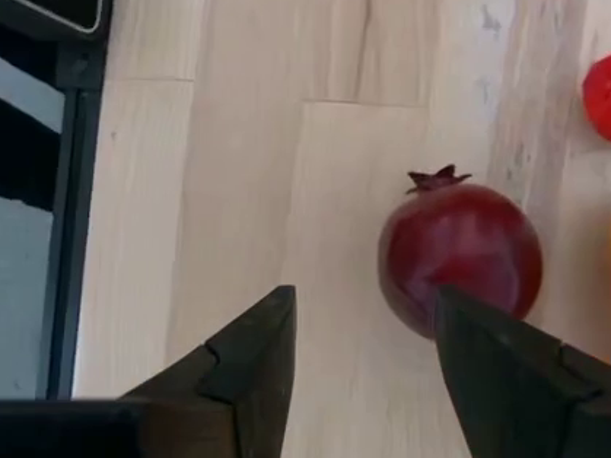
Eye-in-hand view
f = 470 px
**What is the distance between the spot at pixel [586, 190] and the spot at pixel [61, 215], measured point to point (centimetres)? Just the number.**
21.0

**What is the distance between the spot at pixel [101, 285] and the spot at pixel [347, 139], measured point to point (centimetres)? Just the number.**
12.3

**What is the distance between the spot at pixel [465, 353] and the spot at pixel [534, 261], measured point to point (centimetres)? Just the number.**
5.6

